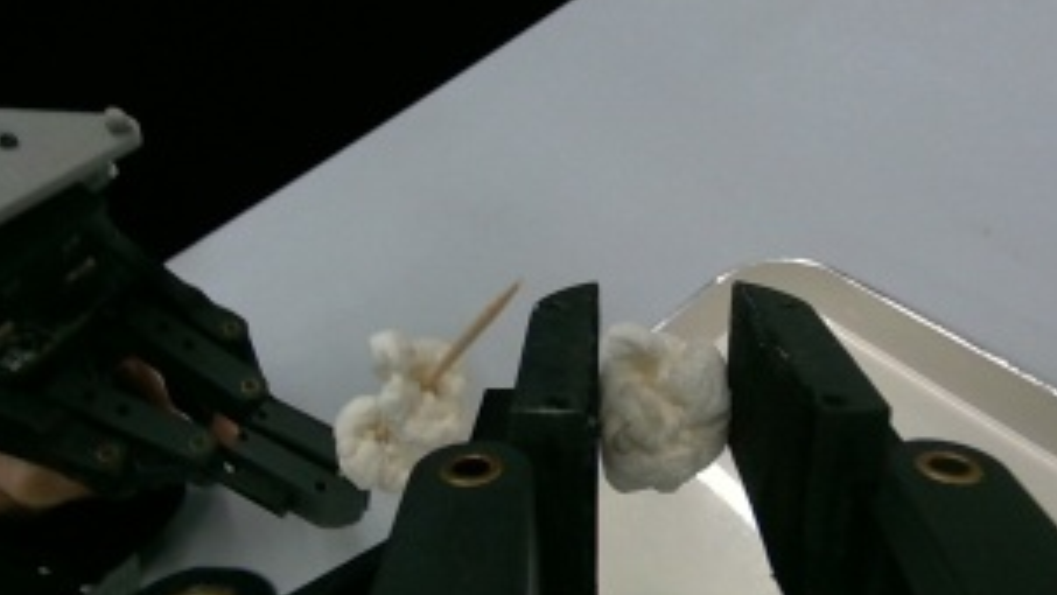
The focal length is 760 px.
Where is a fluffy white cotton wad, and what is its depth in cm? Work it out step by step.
Pixel: (666, 393)
Edge pixels: (666, 334), (666, 491)
Span in pixels = 491 − 334 = 157 px
Real span ≈ 1.9 cm
Distance from the camera = focal length × real span / span in pixels = 760 × 1.9 / 157 = 9.2 cm
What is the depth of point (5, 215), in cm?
17.5
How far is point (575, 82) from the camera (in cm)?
46.8
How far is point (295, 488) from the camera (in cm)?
21.4
